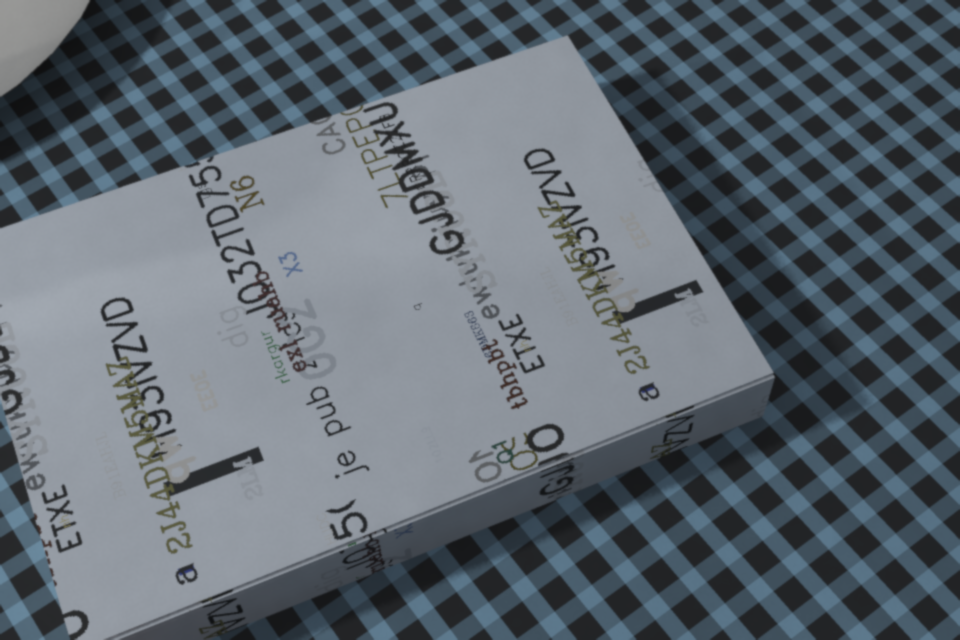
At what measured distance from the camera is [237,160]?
431 mm

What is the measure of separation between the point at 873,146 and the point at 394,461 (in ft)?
0.612

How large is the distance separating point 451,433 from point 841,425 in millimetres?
110

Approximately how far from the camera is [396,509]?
0.372m

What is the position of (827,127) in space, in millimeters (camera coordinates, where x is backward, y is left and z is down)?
(-461, -108, -60)

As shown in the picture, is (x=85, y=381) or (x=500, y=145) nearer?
(x=85, y=381)

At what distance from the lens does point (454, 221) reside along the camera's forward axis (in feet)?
1.371

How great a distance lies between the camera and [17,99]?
475mm

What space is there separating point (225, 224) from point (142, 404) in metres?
0.060

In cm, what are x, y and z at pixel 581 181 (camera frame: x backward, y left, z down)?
(-42.4, -2.9, -4.0)

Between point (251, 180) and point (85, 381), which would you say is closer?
point (85, 381)

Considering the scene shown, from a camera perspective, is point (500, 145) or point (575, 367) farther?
point (500, 145)

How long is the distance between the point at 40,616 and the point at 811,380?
0.218 meters

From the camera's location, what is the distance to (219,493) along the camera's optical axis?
37.5 centimetres

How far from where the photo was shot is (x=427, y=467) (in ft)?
1.240

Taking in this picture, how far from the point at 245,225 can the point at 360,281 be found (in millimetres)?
39

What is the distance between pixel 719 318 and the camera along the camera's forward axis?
39.9 cm

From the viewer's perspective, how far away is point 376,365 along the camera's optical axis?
0.394m

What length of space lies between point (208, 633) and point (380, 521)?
0.053 meters

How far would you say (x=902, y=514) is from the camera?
1.290 feet

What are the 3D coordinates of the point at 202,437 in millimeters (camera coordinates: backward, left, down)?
(-384, 72, 31)
